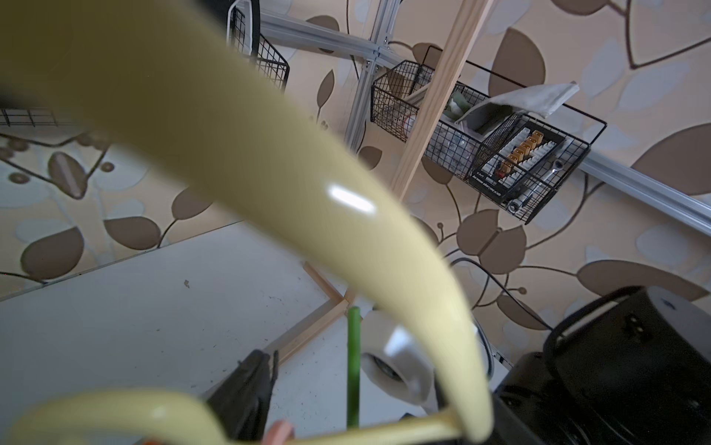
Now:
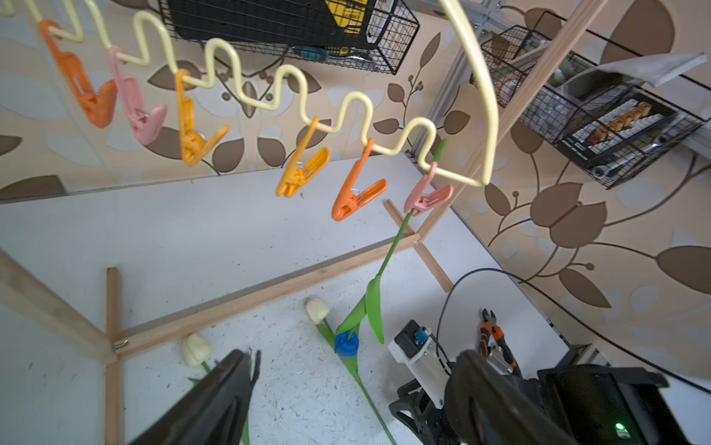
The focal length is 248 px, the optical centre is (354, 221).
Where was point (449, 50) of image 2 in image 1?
[347, 87]
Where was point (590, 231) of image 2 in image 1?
[515, 255]
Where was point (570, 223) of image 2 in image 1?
[496, 249]
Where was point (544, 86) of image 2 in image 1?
[442, 121]
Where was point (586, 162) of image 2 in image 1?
[500, 198]
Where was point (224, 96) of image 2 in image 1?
[16, 178]
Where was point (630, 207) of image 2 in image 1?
[544, 229]
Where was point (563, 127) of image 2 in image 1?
[471, 164]
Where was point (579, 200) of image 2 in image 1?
[499, 226]
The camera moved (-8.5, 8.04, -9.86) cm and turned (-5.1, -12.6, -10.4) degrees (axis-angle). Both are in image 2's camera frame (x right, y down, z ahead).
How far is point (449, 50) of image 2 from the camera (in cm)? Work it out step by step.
Match in image 1: (347, 87)
Lens distortion: small, but non-square pixels can throw off triangulation
Estimated depth ~ 71.0 cm
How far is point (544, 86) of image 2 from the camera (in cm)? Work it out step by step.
Match in image 1: (442, 121)
Lens distortion: small, but non-square pixels can throw off triangulation
Estimated depth ~ 45.3 cm
